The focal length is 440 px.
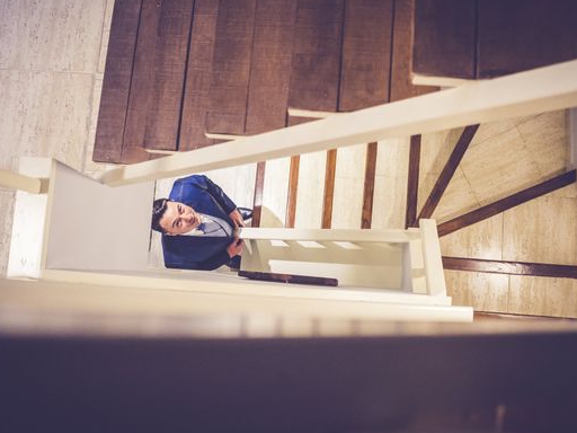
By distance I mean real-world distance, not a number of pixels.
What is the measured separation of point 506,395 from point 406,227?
2.77m

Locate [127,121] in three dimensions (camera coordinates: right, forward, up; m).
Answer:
(-0.55, 1.53, 0.33)

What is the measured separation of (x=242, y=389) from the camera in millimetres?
244

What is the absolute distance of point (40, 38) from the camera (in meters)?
3.58

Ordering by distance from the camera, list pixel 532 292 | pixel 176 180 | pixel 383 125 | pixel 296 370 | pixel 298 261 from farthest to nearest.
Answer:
pixel 176 180
pixel 532 292
pixel 298 261
pixel 383 125
pixel 296 370

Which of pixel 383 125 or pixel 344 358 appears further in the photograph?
pixel 383 125

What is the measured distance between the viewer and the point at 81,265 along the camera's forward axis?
1.47m

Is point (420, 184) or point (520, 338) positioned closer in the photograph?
point (520, 338)

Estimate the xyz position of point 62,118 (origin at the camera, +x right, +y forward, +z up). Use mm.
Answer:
(-1783, 3540, 772)

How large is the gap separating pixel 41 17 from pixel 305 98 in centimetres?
340

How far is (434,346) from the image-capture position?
31 cm

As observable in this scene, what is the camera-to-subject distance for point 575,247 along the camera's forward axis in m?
3.11

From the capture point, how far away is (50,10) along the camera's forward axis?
359cm

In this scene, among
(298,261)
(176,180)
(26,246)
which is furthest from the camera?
(176,180)

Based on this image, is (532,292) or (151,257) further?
(151,257)

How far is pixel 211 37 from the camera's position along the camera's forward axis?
4.95 feet

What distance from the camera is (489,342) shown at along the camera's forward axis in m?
0.34

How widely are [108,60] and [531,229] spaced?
2905 millimetres

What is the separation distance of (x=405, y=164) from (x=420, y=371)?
314cm

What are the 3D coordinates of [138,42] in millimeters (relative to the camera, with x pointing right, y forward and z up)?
(-528, 1560, 612)

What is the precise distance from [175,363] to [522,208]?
11.2 feet

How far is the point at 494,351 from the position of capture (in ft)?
1.12

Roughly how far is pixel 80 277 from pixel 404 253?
1292mm
